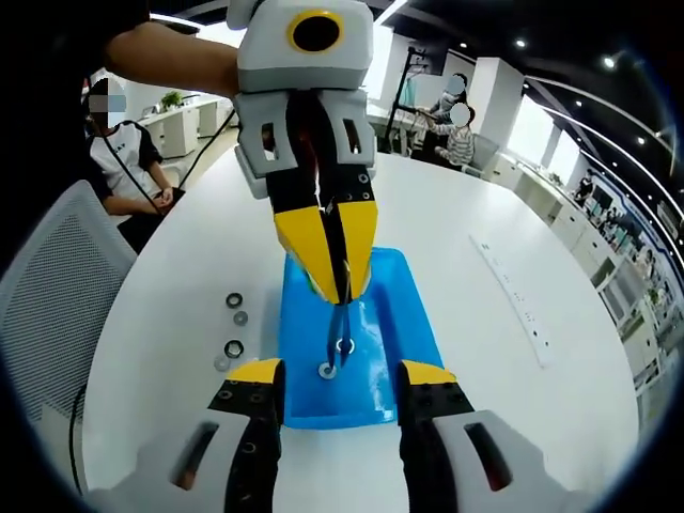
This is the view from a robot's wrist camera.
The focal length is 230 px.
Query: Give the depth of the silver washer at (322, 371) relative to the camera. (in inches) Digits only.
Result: 7.1
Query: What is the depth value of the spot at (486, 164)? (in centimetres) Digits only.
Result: 179.3
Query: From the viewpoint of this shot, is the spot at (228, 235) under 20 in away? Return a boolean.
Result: true
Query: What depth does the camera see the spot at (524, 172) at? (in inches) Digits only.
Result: 79.0
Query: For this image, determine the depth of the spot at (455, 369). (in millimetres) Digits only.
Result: 201
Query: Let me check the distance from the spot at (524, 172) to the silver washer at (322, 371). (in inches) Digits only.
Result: 125.2
